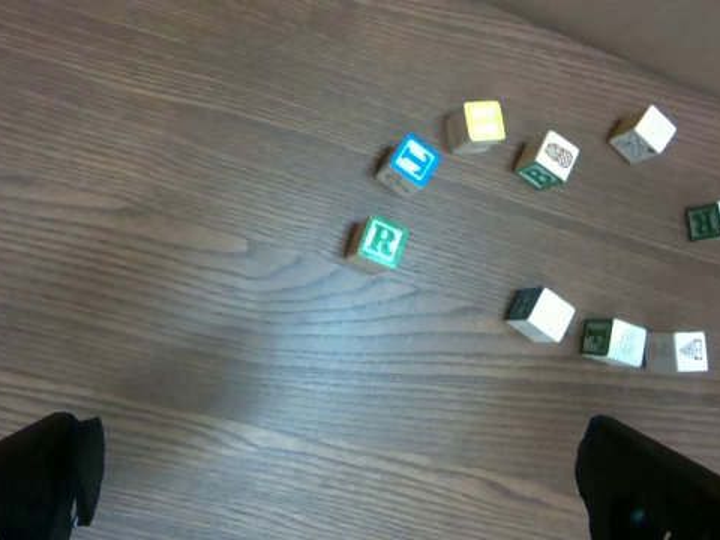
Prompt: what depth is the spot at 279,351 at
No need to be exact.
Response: The spot at 279,351 sits about 34 centimeters away.

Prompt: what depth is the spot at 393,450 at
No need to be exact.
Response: The spot at 393,450 sits about 35 centimeters away.

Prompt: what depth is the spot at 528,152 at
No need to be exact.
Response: The spot at 528,152 sits about 40 centimeters away.

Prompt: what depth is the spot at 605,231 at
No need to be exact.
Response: The spot at 605,231 sits about 43 centimeters away.

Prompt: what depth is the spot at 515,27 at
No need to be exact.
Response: The spot at 515,27 sits about 43 centimeters away.

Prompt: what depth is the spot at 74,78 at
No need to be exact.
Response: The spot at 74,78 sits about 32 centimeters away.

